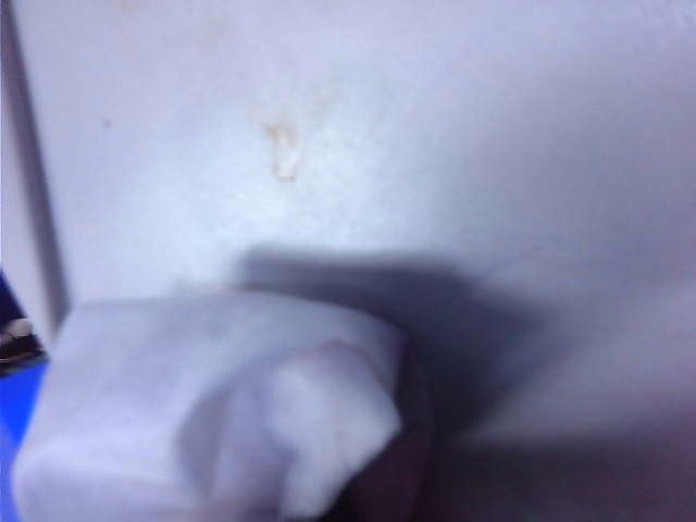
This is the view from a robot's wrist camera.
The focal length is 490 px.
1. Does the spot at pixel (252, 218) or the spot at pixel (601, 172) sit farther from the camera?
The spot at pixel (252, 218).
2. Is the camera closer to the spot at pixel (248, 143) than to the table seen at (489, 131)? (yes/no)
No.
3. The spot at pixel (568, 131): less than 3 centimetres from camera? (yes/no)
No.
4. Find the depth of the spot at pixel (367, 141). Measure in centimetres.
About 8.0 centimetres.
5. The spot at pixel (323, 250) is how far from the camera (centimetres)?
About 9.0 centimetres.
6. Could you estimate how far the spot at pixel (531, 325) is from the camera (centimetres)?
About 7.7 centimetres.
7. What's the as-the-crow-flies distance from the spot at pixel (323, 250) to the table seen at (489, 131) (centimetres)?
About 3.6 centimetres.
